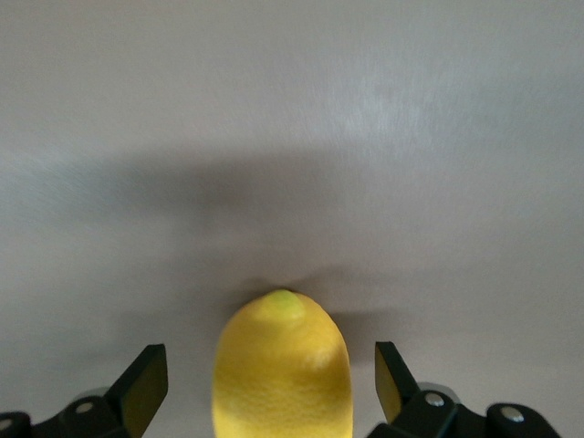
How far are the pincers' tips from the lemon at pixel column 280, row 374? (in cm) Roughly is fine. 3
